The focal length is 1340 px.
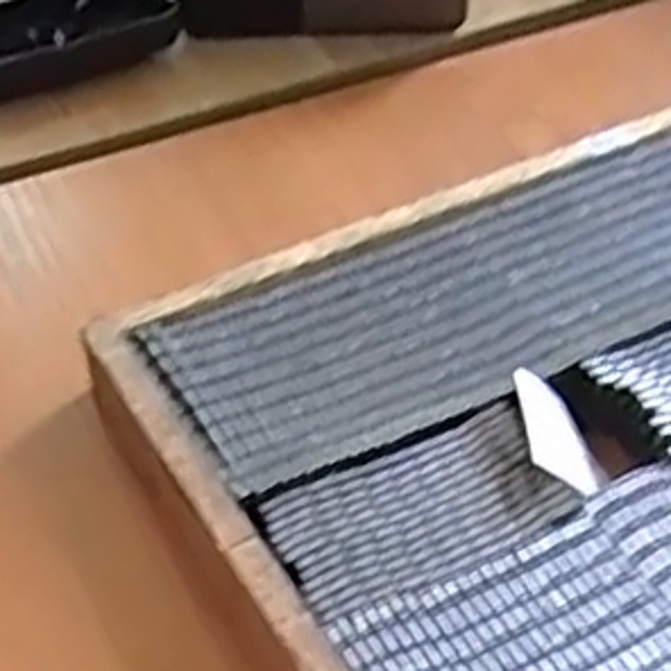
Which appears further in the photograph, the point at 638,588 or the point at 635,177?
the point at 635,177

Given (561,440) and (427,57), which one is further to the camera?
(427,57)

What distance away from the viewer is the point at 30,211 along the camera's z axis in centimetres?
53.1

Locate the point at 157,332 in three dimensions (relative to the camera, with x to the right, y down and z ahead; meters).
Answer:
(-0.058, -0.001, 0.435)

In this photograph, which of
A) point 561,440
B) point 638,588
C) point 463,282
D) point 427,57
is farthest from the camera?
point 427,57

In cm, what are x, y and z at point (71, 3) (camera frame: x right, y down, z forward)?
(-11.7, -14.8, 59.1)

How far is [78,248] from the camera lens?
52.3 centimetres

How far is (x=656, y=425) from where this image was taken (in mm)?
412

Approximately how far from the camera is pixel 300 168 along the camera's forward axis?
56.9 cm

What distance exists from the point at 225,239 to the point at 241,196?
2.3cm

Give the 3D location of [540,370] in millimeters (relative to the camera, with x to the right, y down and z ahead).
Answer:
(64, 11, 427)

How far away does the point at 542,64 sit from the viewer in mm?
609

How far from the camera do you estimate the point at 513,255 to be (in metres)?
0.467

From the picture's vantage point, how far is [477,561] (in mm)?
374

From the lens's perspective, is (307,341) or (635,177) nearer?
(307,341)

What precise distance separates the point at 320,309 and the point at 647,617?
149mm

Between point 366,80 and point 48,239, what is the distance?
6.55 inches

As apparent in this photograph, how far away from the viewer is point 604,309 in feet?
1.466

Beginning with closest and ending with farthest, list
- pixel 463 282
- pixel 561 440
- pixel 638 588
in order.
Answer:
pixel 638 588 < pixel 561 440 < pixel 463 282

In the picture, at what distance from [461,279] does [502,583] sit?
0.127 meters

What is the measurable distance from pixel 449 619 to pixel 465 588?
0.012 m

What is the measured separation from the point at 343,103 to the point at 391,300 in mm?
169

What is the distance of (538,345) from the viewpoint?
17.12 inches
